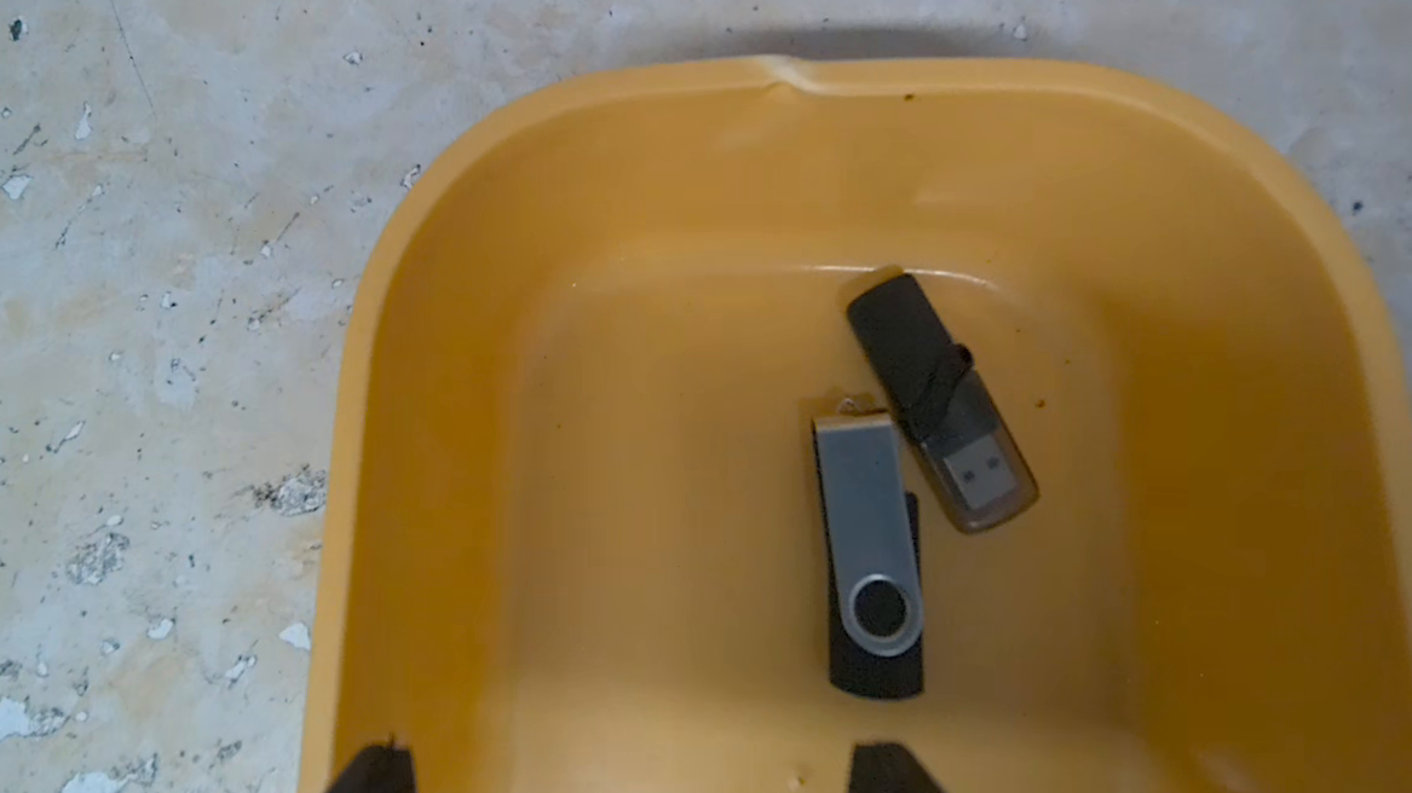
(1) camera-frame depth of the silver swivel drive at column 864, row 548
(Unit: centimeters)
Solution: 17.0 cm
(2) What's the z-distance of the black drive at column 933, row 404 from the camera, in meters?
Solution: 0.177 m
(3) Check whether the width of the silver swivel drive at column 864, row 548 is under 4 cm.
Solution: Yes
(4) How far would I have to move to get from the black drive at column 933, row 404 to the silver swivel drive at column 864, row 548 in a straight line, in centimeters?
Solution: 3.3 cm
